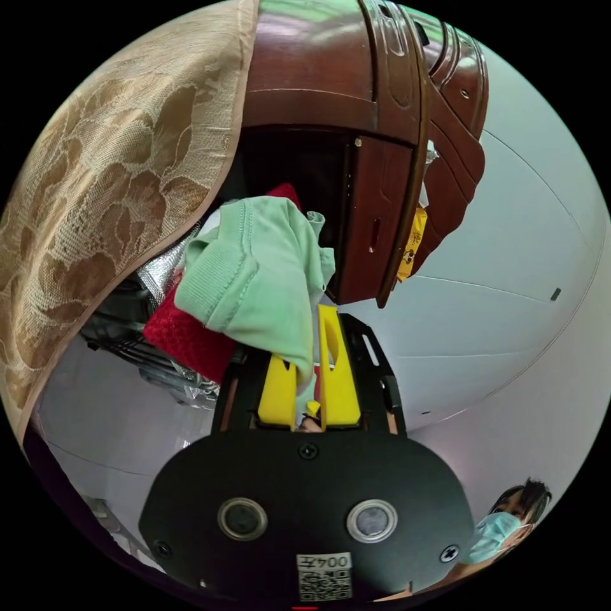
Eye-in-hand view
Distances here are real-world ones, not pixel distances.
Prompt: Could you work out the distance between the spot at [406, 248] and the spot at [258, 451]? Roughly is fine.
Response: Approximately 49 cm.

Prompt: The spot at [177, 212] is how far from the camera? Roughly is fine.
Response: Its depth is about 19 cm.

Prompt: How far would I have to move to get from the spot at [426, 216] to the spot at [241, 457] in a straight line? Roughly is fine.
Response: approx 53 cm

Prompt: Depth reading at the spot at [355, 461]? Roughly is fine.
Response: Close to 4 cm.

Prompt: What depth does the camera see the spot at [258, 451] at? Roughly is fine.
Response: It's about 4 cm away.

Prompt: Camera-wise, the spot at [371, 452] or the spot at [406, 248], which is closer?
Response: The spot at [371, 452] is the nearer one.

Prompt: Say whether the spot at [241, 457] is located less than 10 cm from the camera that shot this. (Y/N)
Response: Y.

